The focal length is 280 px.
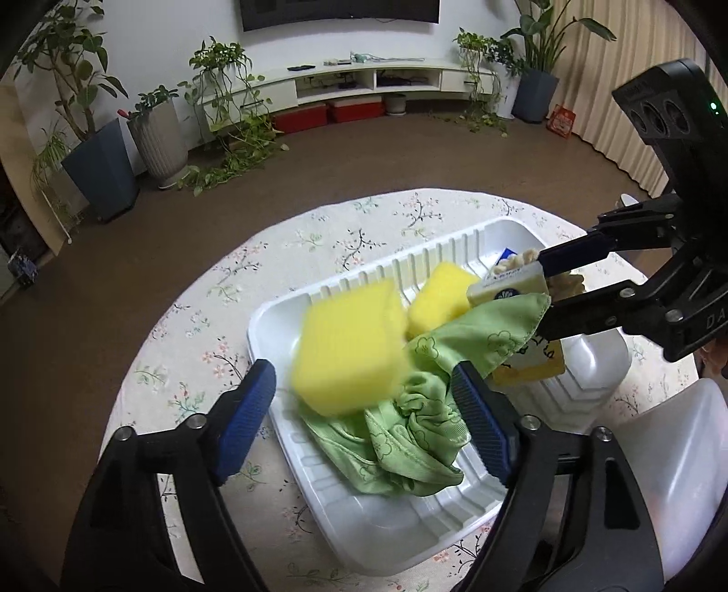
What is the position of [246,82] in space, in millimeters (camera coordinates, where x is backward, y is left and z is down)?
(-1064, 596, -1081)

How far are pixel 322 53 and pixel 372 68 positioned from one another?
1.200 ft

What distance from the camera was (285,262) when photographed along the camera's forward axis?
261 millimetres

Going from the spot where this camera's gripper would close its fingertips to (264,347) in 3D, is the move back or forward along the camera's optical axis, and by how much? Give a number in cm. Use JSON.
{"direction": "forward", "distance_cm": 5.2}

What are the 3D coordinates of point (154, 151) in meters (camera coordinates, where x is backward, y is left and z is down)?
(-1.034, 1.085, -0.732)

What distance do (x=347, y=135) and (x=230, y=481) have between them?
5.516ft

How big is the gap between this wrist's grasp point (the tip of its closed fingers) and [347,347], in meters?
0.010

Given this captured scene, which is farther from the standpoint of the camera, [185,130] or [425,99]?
[425,99]

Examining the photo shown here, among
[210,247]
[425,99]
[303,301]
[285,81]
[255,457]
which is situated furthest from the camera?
[425,99]

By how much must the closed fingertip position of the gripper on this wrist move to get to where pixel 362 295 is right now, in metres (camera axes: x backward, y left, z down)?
(-0.025, -0.001, -0.032)

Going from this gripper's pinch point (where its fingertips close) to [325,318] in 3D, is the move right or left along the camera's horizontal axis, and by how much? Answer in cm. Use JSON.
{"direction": "left", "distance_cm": 2.0}

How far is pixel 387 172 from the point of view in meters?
1.209

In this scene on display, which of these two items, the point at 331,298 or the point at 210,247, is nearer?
the point at 331,298

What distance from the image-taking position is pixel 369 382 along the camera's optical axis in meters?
0.123

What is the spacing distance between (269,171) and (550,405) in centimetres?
141.4

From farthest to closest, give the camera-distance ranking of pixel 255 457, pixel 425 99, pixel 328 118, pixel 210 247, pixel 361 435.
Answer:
pixel 425 99 → pixel 328 118 → pixel 210 247 → pixel 255 457 → pixel 361 435

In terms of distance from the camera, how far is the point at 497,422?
0.071 m

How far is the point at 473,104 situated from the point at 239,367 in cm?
233.3

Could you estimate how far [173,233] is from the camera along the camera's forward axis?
102.4 cm

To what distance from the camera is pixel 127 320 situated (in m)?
0.775

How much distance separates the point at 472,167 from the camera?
1265mm

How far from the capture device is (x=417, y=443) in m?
0.120

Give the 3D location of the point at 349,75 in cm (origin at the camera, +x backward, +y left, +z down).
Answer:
(-144.7, 7.9, -141.3)

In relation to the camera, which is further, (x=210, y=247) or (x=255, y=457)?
(x=210, y=247)

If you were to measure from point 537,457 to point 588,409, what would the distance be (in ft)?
0.510

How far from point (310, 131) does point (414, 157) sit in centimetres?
70.4

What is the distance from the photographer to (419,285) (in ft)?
0.797
